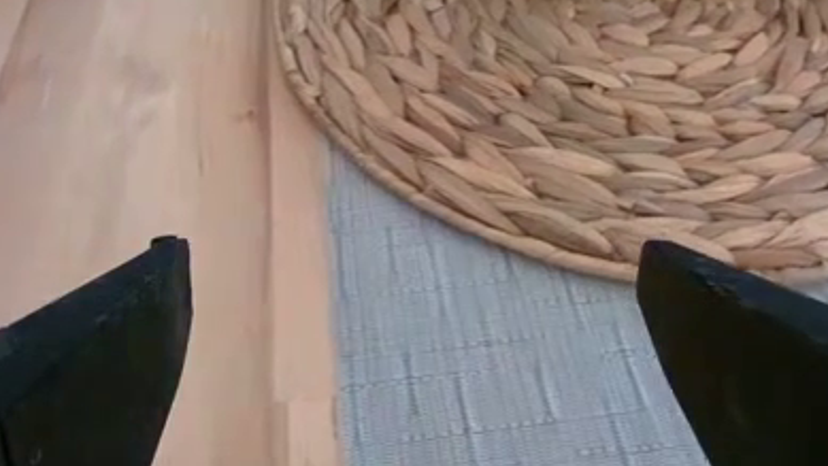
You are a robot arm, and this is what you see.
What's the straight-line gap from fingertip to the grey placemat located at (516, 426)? 14.8 centimeters
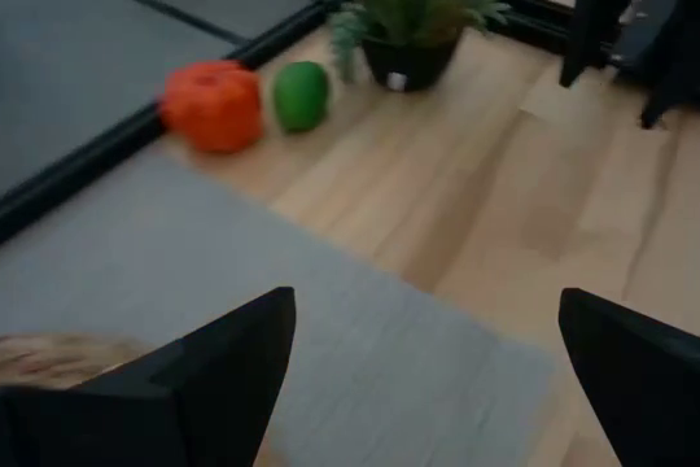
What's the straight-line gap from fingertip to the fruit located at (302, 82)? 29.6 centimeters
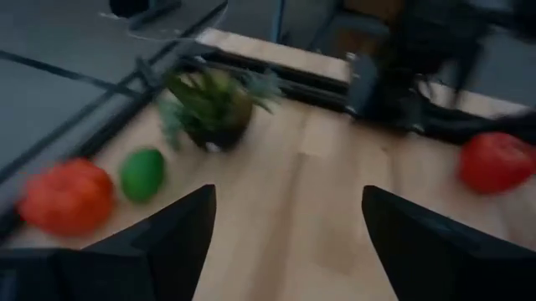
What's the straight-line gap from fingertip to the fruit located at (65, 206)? 24.5 centimeters
